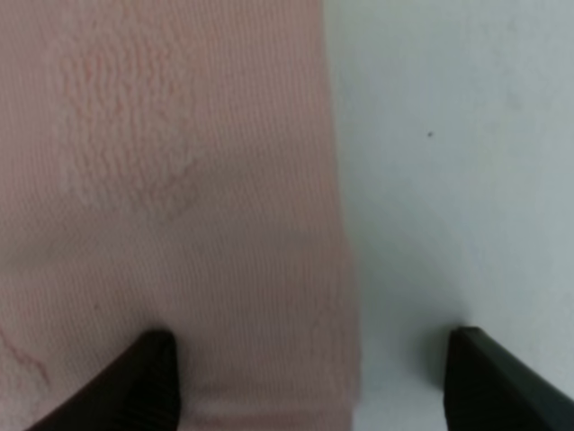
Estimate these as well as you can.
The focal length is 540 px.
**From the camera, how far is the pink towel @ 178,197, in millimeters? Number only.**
114

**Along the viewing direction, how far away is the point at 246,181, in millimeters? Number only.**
113

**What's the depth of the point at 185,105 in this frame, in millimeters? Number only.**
106

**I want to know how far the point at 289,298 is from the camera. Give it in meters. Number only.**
0.122

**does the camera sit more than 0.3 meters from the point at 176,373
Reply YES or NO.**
NO

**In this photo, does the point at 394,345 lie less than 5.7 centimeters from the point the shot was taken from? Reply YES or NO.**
NO

